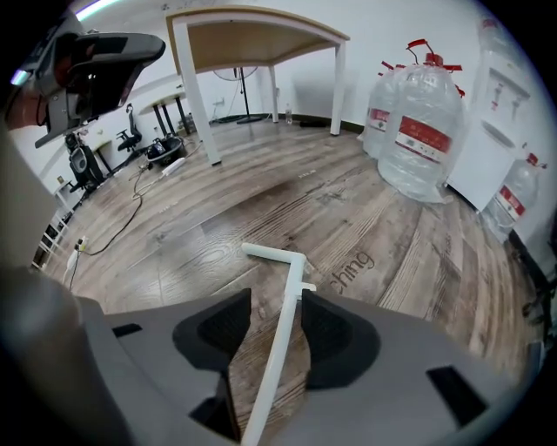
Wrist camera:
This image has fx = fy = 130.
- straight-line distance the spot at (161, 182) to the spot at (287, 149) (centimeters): 71.0
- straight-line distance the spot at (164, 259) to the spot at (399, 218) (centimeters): 62.7
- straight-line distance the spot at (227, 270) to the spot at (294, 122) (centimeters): 172.0
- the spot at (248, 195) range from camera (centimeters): 38.7
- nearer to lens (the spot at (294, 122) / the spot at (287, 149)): spot at (287, 149)
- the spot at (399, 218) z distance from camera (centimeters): 29.0
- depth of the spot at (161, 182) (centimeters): 55.9
